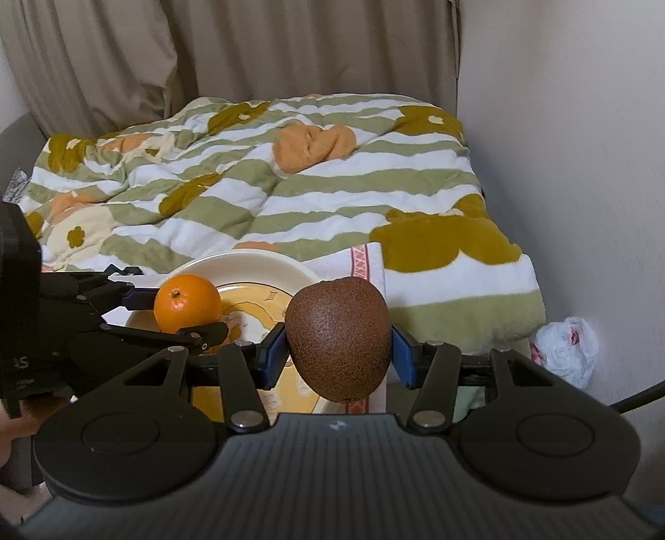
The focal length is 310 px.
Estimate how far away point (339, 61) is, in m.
1.08
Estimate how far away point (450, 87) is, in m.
1.02
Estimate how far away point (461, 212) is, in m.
0.48
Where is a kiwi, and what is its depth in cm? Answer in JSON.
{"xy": [338, 323], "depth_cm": 12.3}
